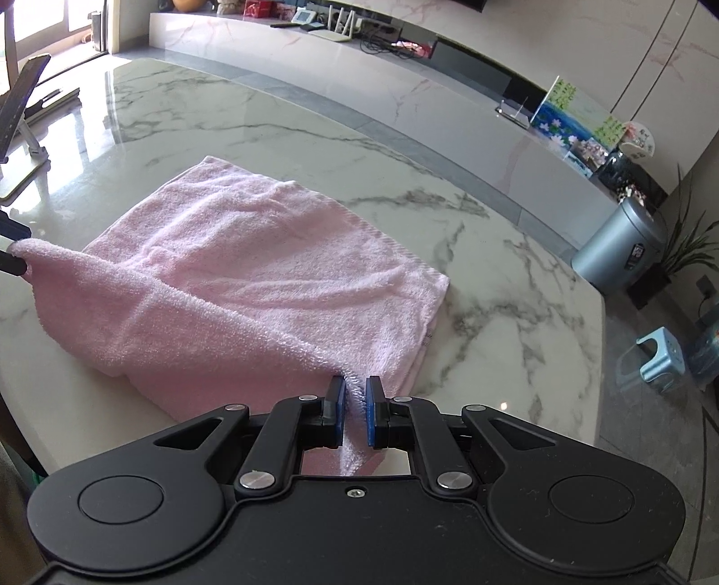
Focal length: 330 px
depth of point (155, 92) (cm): 45
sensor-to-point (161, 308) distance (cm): 15
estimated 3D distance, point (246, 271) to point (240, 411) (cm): 21
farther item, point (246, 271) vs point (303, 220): point (303, 220)
